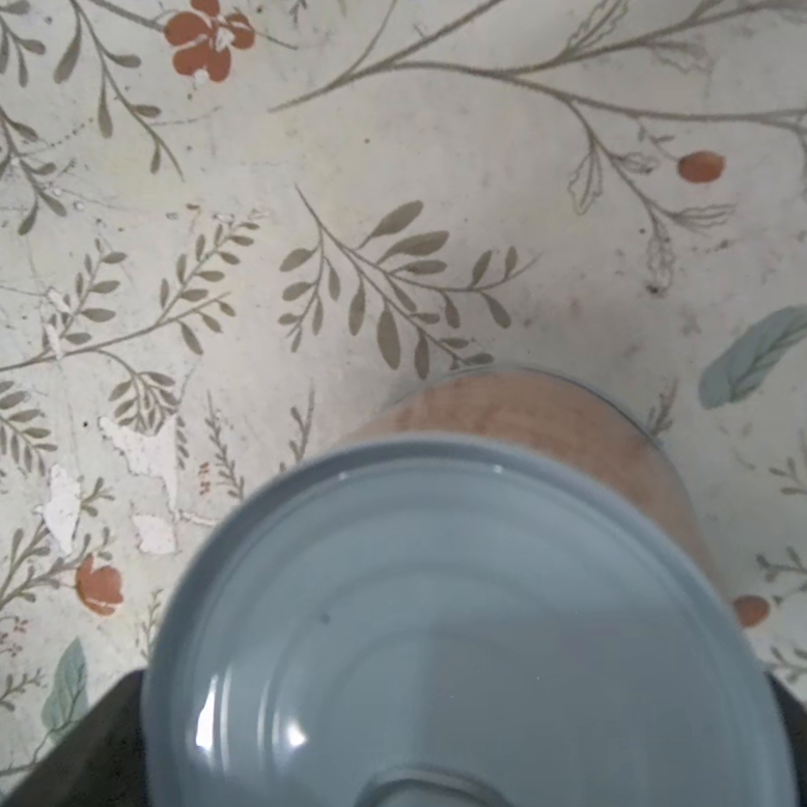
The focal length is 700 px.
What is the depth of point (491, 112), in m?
0.136
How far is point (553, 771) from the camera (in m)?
0.076
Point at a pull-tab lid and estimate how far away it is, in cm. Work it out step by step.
Position in the image: (463, 726)
Edges: (144, 694), (770, 694)
Apparent size = 770 - 144 = 626 px
Real size ≈ 7.0 cm
Distance = focal length * real size / apparent size = 700 * 7.0 / 626 = 7.8 cm
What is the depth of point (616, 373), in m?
0.134
